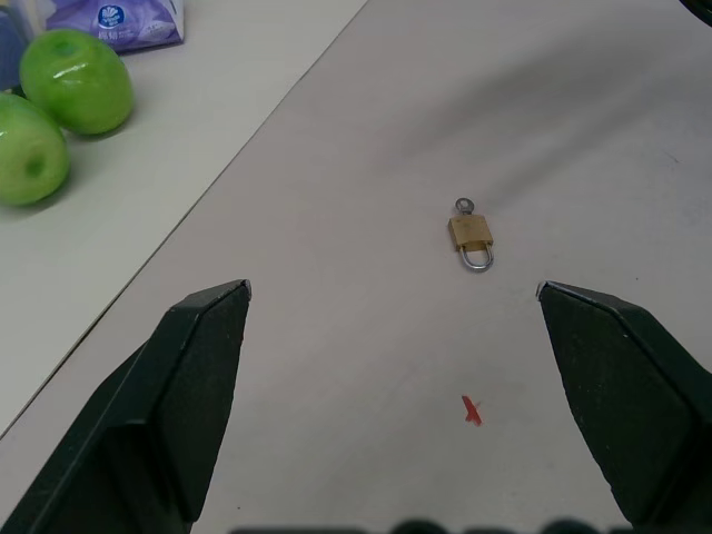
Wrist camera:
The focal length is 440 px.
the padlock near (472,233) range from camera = 26.4 centimetres.
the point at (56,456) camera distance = 5.7 centimetres.
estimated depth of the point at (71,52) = 30.9 centimetres.
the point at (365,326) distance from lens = 23.9 centimetres.
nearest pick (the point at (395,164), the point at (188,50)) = The point at (395,164).
